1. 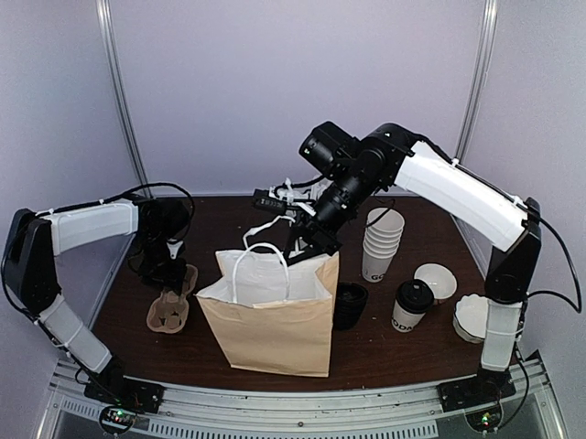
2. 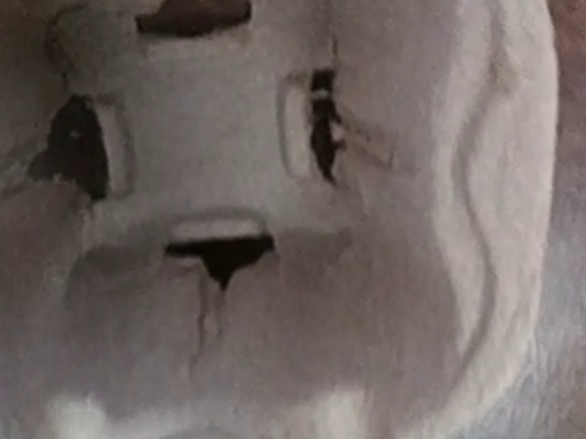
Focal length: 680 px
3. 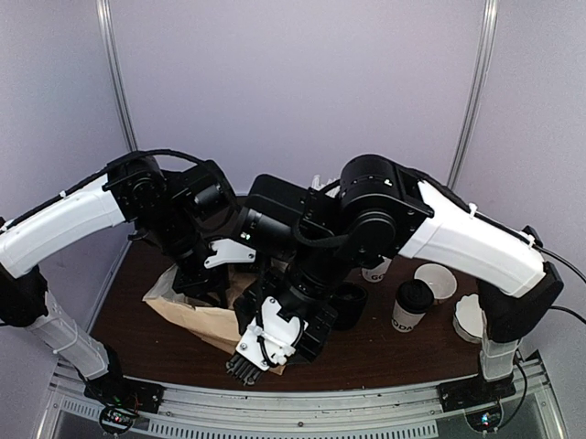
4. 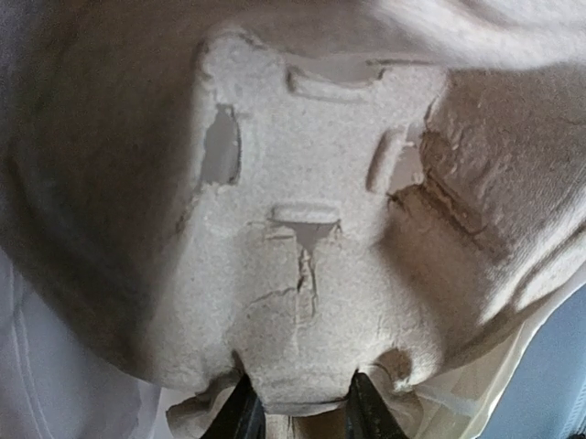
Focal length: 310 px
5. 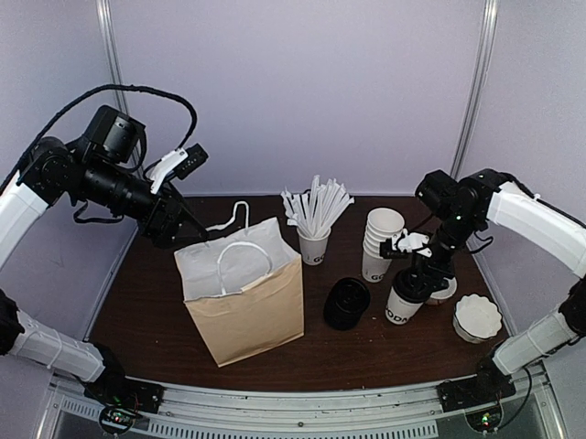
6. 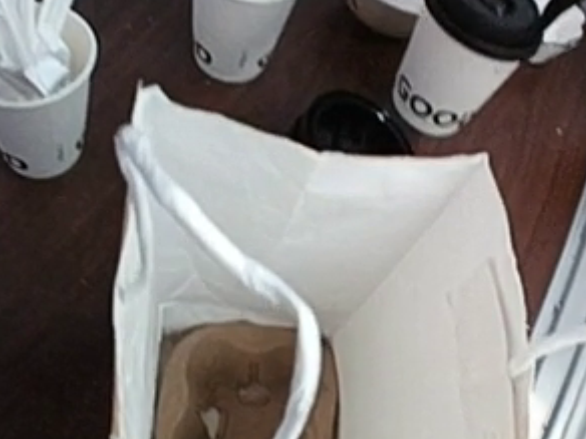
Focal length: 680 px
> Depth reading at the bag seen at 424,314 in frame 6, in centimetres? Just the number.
27.1
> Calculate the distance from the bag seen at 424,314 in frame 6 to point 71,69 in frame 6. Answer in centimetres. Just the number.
27.5
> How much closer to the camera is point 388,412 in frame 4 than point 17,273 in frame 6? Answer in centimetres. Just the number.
37.1
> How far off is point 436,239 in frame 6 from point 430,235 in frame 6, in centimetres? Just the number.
0.5
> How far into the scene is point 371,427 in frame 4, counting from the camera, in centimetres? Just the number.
6.2
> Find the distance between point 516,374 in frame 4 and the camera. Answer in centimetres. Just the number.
34.1
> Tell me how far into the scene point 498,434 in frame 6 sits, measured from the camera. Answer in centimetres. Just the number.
21.0
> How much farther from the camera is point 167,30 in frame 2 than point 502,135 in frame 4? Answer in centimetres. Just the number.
6.5
